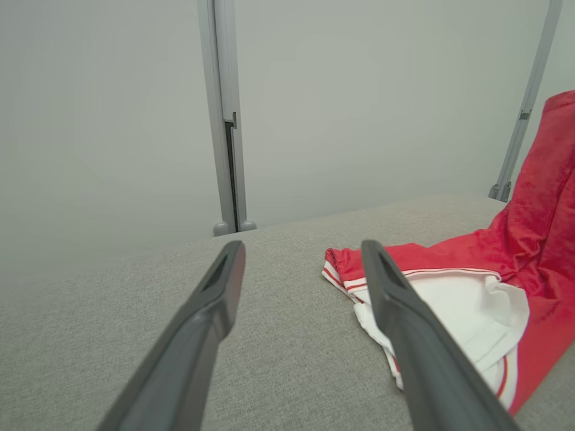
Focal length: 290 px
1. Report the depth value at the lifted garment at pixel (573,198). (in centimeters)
about 28.2 cm
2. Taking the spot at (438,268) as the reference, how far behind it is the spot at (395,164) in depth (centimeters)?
about 56.7 cm
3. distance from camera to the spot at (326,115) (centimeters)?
about 73.5 cm
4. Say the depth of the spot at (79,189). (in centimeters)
about 61.7 cm
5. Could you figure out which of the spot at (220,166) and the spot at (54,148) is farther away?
the spot at (220,166)
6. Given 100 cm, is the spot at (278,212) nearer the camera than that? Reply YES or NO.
YES
